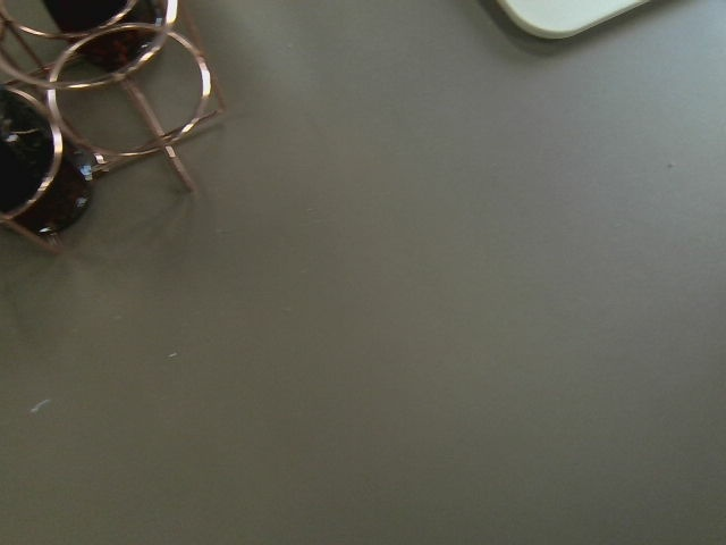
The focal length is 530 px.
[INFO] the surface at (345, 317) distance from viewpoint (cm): 32.3
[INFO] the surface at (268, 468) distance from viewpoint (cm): 29.5
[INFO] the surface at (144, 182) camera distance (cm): 34.2
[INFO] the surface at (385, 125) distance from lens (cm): 36.5
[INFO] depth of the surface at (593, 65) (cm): 38.8
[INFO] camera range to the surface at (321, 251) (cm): 33.5
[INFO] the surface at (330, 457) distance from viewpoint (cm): 29.8
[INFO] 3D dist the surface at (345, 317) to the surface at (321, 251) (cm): 4.5
